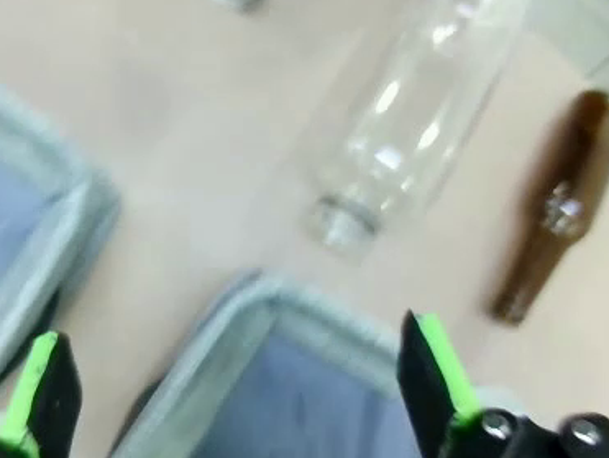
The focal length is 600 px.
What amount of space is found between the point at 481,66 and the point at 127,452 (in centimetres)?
33.1

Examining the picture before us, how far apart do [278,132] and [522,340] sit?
0.733 feet

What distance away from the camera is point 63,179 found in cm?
31.1

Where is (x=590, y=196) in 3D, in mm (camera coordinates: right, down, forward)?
(212, -22, 407)

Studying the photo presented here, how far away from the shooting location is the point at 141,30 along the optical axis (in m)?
0.350

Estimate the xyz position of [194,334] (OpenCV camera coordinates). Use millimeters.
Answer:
(-64, 62, 344)

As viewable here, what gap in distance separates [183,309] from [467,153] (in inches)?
8.60

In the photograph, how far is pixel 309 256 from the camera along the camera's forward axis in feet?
1.202

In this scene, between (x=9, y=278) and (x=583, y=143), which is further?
(x=583, y=143)

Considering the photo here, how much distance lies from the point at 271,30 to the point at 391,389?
247 mm

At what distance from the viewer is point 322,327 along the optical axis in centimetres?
36.7

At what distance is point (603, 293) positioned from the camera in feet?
1.379

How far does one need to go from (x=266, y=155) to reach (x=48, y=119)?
0.442 feet

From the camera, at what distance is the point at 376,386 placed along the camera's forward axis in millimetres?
379

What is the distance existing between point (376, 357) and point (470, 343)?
0.227 feet

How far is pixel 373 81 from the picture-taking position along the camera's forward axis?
14.86 inches

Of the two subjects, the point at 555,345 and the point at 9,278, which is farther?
the point at 555,345

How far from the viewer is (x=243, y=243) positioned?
0.355 metres

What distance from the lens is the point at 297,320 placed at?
364 millimetres

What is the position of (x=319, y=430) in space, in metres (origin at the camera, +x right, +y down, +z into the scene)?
(0.012, 0.130, 0.369)
